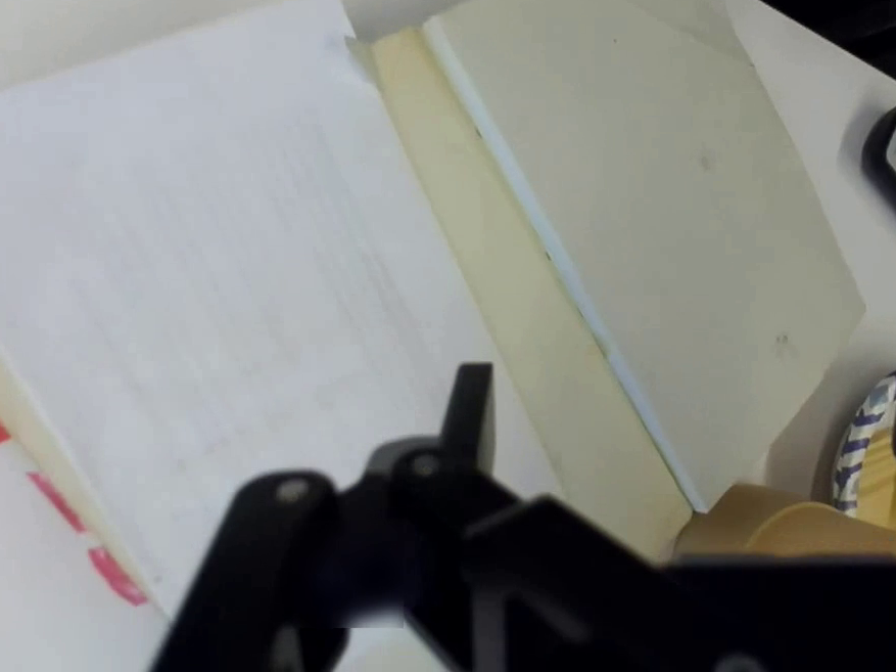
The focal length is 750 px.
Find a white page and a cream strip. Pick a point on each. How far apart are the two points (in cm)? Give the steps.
White page: at (199, 293), depth ≈ 24.1 cm
Cream strip: at (504, 272), depth ≈ 29.5 cm
Difference in the image plane ≈ 9.5 cm
Depth difference = 29.5 − 24.1 = 5.4 cm
Straight-line distance = √(difference in the image plane² + depth difference²) = √(9.5² + 5.4²) = 10.9 cm
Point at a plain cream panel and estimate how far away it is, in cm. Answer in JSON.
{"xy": [669, 213], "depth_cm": 33.1}
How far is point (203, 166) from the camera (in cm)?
24.3
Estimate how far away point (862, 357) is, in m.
0.451
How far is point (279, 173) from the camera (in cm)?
25.4
